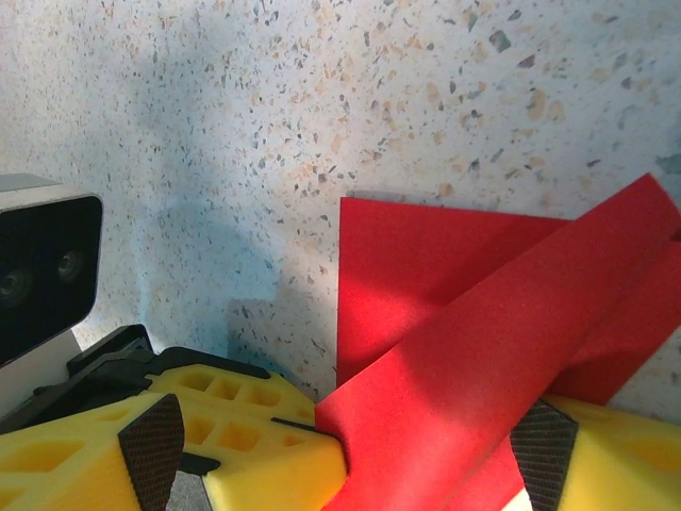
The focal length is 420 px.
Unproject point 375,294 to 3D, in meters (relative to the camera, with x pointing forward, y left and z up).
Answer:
(0.115, -0.009, -0.010)

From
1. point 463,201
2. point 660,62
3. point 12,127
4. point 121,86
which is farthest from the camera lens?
point 12,127

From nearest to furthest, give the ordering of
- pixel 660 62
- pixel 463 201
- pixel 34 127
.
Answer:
pixel 660 62, pixel 463 201, pixel 34 127

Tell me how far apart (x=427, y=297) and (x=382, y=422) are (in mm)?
34

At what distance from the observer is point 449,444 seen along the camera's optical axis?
3.61 inches

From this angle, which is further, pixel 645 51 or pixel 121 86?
pixel 121 86

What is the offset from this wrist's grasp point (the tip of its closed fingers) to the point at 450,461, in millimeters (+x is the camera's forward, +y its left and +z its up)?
(-1, -23, -10)

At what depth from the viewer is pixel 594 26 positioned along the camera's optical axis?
0.07 meters

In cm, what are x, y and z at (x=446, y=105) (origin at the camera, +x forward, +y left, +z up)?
(9.5, -2.4, 3.5)

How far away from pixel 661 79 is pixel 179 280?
187 millimetres

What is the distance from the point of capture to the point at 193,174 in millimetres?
174

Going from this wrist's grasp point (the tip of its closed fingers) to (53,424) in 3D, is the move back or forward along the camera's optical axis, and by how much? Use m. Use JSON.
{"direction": "back", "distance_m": 0.018}

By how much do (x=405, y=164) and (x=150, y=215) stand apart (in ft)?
0.49

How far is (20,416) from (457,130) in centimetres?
13.7

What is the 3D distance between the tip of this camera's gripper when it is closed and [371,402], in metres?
0.02

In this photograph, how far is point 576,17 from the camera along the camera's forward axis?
7.6 centimetres

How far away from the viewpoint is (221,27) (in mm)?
146

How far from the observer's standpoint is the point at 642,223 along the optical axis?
0.07 m

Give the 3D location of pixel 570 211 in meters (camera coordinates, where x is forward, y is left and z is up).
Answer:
(0.081, -0.045, 0.010)

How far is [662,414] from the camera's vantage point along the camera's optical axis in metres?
0.08

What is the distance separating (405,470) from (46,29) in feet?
1.10

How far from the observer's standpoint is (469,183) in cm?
9.4

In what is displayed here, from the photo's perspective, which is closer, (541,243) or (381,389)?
(541,243)

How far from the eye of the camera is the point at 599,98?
75 mm

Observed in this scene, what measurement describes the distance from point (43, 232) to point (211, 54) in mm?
87

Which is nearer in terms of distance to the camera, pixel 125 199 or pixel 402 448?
pixel 402 448

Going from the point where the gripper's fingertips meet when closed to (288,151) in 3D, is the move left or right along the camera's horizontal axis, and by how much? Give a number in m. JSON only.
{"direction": "left", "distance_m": 0.018}
